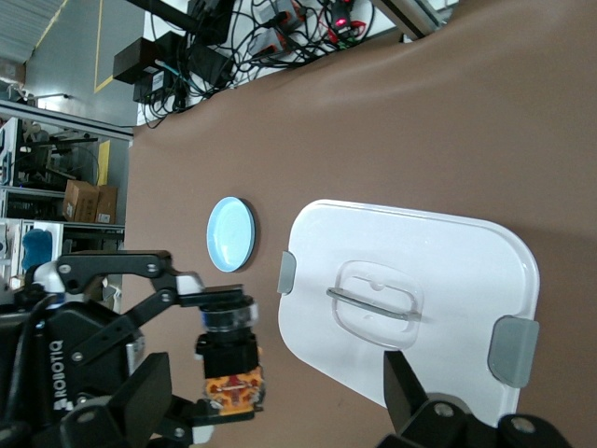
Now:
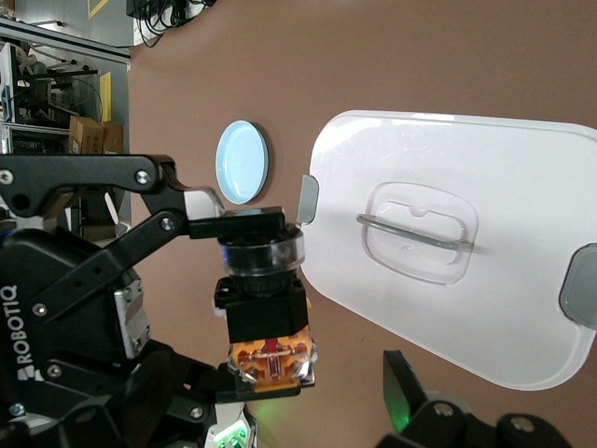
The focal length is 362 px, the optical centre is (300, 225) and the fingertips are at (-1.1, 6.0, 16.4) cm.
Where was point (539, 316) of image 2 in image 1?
[474, 377]
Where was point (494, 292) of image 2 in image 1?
[439, 356]
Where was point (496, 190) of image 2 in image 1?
[436, 271]
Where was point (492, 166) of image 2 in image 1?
[431, 251]
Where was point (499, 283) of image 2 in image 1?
[442, 348]
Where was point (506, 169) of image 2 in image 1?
[442, 254]
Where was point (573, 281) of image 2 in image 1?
[496, 346]
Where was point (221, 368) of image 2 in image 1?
[198, 402]
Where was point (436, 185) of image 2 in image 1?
[390, 264]
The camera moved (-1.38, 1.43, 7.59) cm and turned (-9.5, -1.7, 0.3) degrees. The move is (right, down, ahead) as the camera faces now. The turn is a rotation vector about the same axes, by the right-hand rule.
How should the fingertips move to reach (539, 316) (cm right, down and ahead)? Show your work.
Match in image 1: (474, 377)
Lens distortion: small
Corrected for the turn = (474, 377) rotated by (9.5, 1.7, -0.3) degrees = (478, 311)
Parallax in x = 478 - 539 = -61 px
Pixels from centre = 478 - 300 = 178 px
Depth = (focal length * move right - pixels from centre * move ahead) / parallax = (362 * (-1.38) - 178 * 7.59) / (-61) = (-499.56 - 1351.02) / (-61) = -1850.58 / (-61) = 30.3 cm
Right of the camera: about 20.2 cm
Down from the camera: about 7.7 cm
Offset = (right, down, depth) - fingertips = (20.2, 7.7, 30.3) - (-1.1, 6.0, 16.4) = (21.3, 1.7, 13.9) cm
Between the fingers? no
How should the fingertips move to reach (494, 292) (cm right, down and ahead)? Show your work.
Match in image 1: (439, 356)
Lens distortion: small
Corrected for the turn = (439, 356) rotated by (9.5, 1.7, -0.3) degrees = (446, 292)
Parallax in x = 446 - 494 = -48 px
Pixels from centre = 446 - 300 = 146 px
Depth = (focal length * move right - pixels from centre * move ahead) / parallax = (362 * (-1.38) - 146 * 7.59) / (-48) = (-499.56 - 1108.14) / (-48) = -1607.7 / (-48) = 33.5 cm
Right of the camera: about 18.1 cm
Down from the camera: about 6.3 cm
Offset = (right, down, depth) - fingertips = (18.1, 6.3, 33.5) - (-1.1, 6.0, 16.4) = (19.2, 0.3, 17.1) cm
Between the fingers? no
